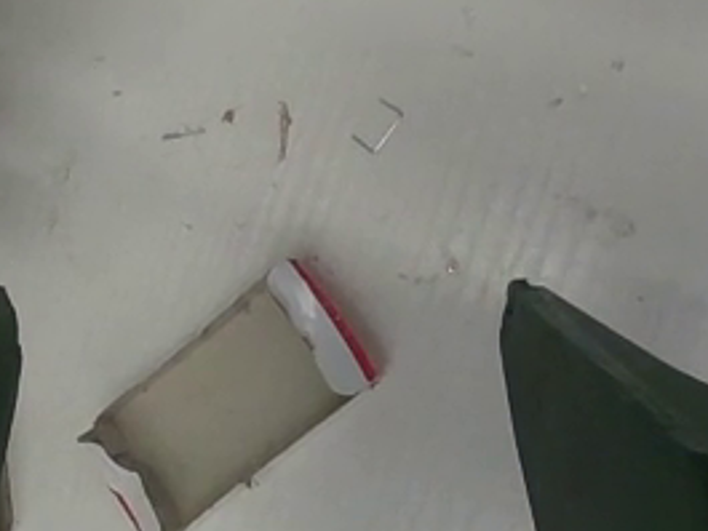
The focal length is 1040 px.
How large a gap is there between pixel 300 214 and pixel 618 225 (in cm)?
7.9

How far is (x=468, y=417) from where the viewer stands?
0.260 m

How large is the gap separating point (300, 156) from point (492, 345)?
0.227 ft

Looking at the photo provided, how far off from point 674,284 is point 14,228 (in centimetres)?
18.0

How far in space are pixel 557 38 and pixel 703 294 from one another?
0.070m

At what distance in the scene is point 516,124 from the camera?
259 millimetres

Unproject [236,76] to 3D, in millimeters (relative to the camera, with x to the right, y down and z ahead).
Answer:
(-32, -52, 279)

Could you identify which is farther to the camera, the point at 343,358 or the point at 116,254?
the point at 116,254

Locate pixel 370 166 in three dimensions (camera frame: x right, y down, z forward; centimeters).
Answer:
(0.4, -2.6, 26.8)

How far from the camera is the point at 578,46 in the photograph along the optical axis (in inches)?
10.04

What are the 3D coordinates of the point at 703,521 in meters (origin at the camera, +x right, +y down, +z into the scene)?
(0.028, 0.020, 0.087)

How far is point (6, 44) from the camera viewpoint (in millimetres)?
299

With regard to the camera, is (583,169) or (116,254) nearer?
(583,169)

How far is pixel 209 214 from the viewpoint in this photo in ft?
0.918

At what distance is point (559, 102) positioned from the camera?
0.256 m

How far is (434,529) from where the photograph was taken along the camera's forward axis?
26.2 centimetres

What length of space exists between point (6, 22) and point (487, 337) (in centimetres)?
16.7

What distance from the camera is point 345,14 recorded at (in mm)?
271

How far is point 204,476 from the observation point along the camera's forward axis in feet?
0.904

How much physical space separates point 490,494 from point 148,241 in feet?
0.366

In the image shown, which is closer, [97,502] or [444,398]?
[444,398]
